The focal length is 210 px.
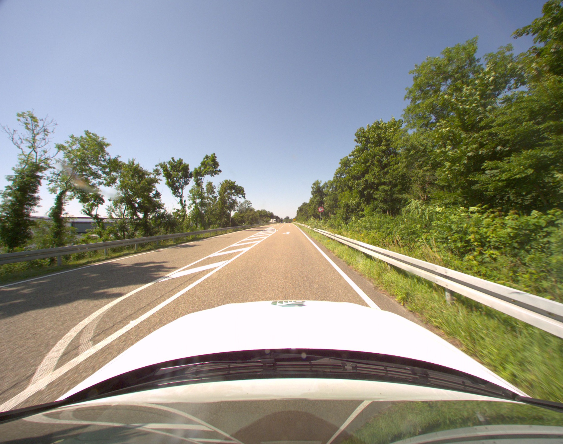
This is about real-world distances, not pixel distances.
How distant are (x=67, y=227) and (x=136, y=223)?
5.05 metres

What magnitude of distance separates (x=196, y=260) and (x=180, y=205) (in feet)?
94.6

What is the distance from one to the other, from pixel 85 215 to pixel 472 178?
22849 millimetres

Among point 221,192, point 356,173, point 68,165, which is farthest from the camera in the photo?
point 221,192

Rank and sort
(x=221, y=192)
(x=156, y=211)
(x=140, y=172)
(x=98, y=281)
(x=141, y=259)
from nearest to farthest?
(x=98, y=281), (x=141, y=259), (x=140, y=172), (x=156, y=211), (x=221, y=192)

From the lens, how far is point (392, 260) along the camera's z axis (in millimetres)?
4942

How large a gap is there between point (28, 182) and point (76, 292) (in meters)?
10.6

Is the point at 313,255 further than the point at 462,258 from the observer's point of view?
Yes

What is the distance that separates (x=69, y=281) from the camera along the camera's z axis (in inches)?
228

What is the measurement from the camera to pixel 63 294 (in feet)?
15.3

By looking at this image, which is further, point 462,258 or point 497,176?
point 497,176

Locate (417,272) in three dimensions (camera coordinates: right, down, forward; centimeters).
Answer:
(251, 97, 401)

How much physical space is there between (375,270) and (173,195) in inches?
1396

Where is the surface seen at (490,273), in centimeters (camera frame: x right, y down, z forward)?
(473, 120, 485)

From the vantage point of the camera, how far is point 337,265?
23.5ft

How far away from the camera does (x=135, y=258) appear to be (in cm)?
938

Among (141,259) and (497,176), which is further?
(141,259)

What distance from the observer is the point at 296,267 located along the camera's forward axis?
686 centimetres

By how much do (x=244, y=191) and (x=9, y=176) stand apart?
44.7 meters

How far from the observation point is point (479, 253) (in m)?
5.76

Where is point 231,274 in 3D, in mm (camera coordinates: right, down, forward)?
(-1561, 1534, 6134)

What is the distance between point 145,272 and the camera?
667 cm

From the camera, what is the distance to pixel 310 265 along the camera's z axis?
23.3ft
